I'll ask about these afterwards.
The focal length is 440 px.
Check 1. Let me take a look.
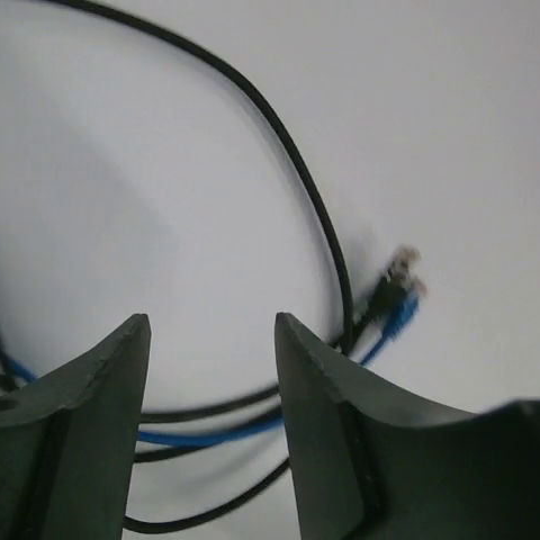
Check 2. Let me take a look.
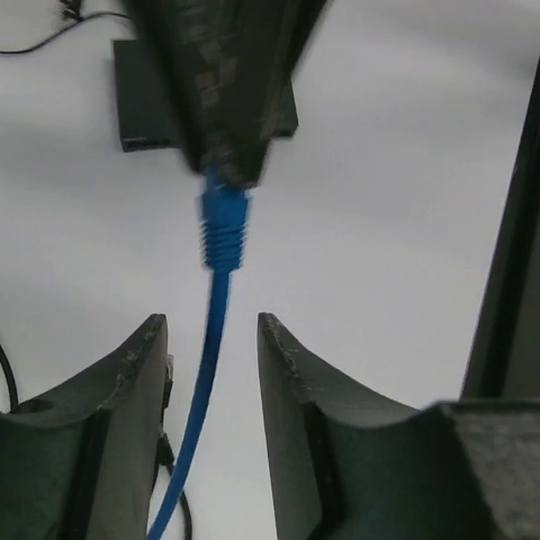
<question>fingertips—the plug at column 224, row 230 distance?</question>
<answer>4.3cm</answer>
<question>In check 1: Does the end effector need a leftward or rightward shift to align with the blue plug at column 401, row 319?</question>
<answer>right</answer>
